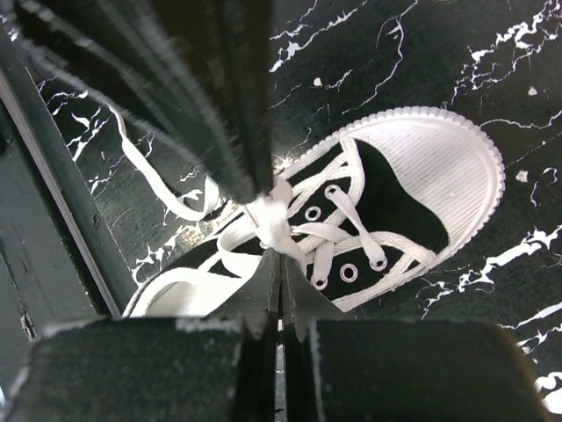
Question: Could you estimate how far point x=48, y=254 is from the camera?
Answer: Maybe 287 millimeters.

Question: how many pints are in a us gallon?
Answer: 8 pints

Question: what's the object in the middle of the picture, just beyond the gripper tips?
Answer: a black and white sneaker

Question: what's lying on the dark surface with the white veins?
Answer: a black and white shoe is lying on the dark veined surface.

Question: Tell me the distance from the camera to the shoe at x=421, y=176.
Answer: That's 170 millimeters.

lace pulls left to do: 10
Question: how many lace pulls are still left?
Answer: there are 10 lace pulls left.

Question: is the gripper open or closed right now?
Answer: closed, pinching something white

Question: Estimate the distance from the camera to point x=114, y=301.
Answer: Roughly 281 millimeters.

